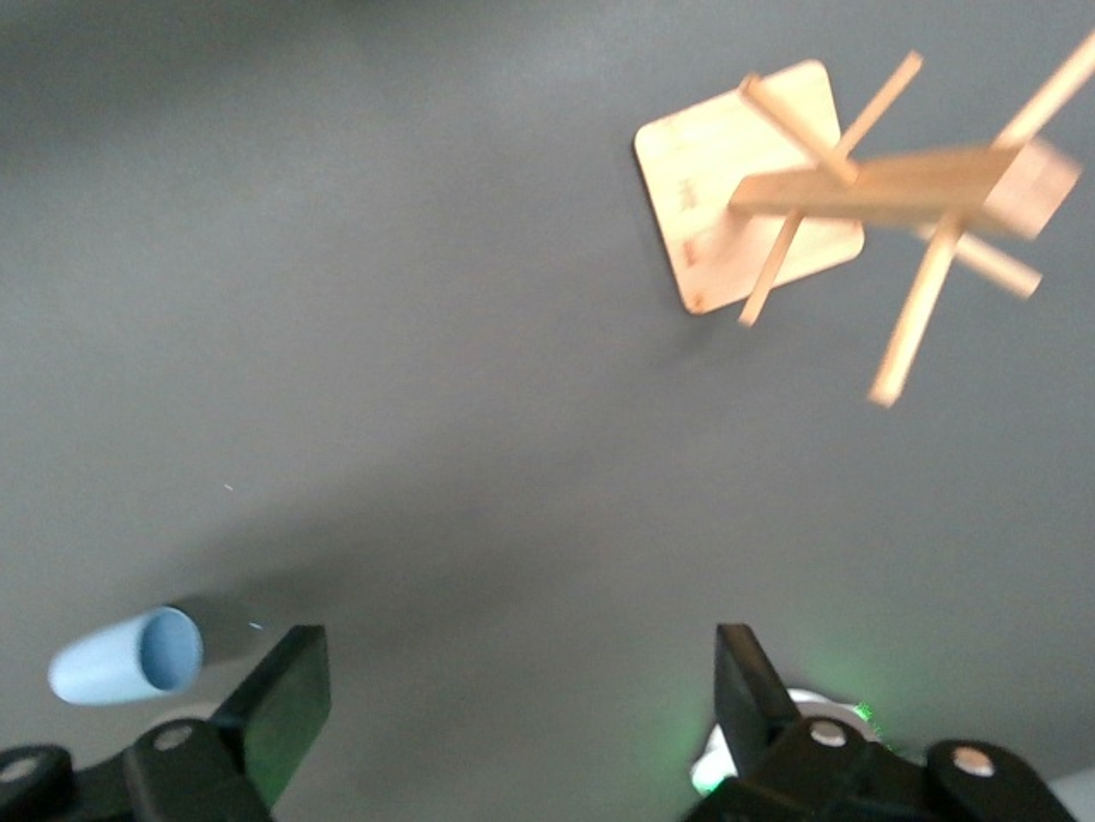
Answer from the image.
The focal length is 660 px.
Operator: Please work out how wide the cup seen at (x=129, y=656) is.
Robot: Probably around 7.2 centimetres.
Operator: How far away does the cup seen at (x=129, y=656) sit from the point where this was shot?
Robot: Depth: 57.4 centimetres.
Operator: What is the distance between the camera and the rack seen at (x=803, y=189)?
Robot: The camera is 40.2 centimetres from the rack seen at (x=803, y=189).
